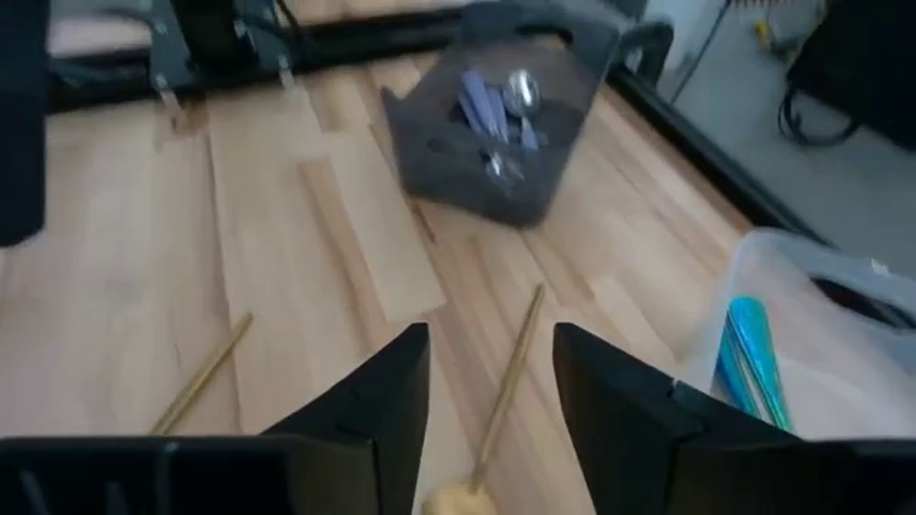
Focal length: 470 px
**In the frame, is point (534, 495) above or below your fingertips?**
Below

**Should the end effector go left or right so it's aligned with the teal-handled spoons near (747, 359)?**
right

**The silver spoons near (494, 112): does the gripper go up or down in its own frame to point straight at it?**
up

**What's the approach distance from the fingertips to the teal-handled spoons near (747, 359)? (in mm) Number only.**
130

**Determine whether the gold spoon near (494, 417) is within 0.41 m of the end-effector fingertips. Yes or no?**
Yes

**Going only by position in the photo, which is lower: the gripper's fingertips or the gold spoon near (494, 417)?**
The gold spoon near (494, 417)

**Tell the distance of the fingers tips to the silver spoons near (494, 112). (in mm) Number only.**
350

